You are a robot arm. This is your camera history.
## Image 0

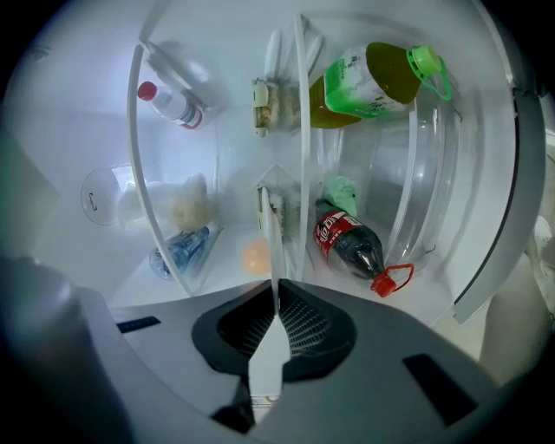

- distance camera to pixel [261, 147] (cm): 35
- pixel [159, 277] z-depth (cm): 23
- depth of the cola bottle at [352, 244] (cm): 20
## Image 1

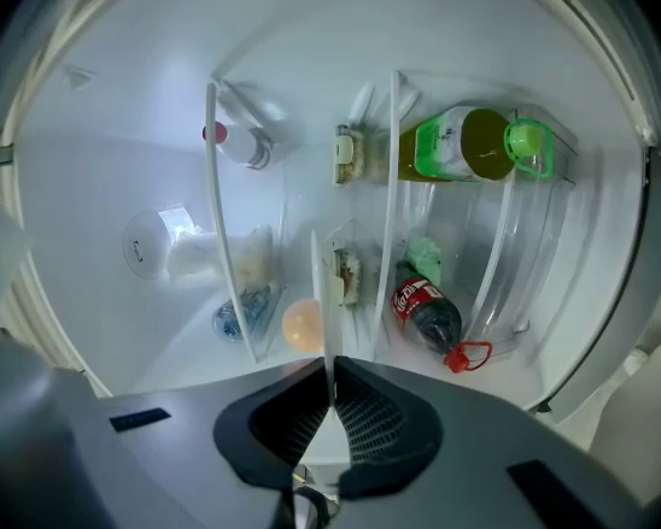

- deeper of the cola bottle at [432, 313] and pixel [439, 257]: pixel [439, 257]
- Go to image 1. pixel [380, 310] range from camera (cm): 24
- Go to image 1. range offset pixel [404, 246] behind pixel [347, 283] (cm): 13
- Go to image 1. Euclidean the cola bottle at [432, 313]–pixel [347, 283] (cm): 16
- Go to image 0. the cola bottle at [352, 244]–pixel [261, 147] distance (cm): 34
